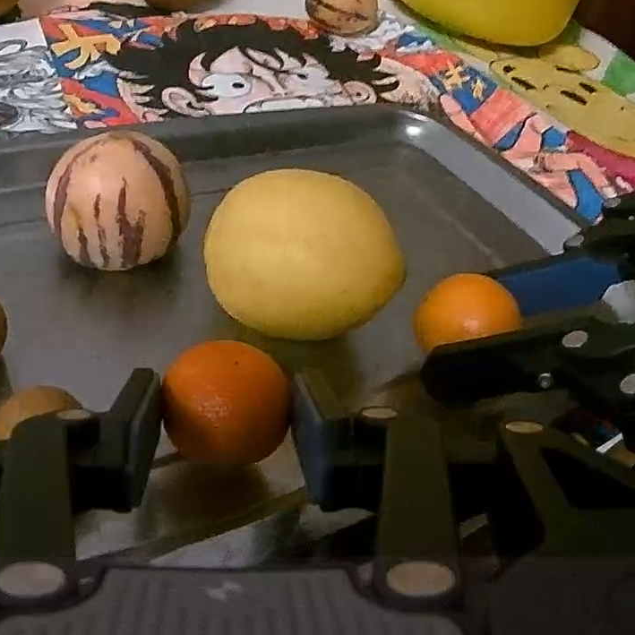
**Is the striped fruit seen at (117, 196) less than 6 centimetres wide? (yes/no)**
Yes.

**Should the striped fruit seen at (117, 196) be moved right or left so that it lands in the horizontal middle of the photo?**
right

